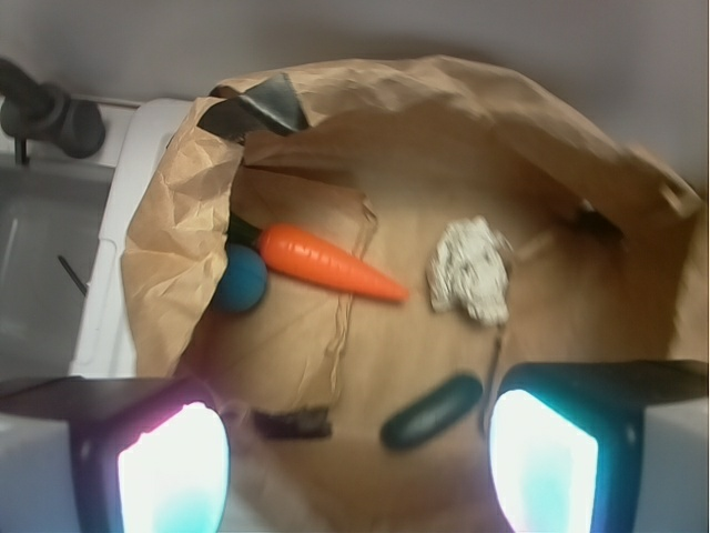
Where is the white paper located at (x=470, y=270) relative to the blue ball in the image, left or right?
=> right
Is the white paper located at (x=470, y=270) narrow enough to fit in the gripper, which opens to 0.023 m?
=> no
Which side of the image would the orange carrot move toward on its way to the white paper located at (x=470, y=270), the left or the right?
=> right
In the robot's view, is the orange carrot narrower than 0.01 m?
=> no
